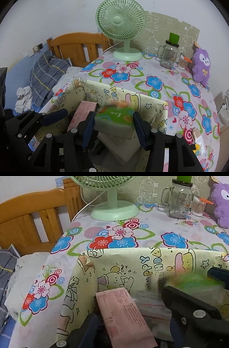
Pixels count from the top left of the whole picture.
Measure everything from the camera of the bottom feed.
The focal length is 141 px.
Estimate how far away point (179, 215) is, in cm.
44.4
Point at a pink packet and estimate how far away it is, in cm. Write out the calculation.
Location: (126, 323)
Edge pixels: (105, 327), (141, 314)
Span in pixels = √((141 − 105)² + (327 − 314)²) = 38 px
True span ≈ 3.9 cm
Depth = focal length × true span ÷ span in pixels = 141 × 3.9 ÷ 38 = 14.5 cm
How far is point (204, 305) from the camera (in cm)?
7.3
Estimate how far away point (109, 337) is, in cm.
12.5
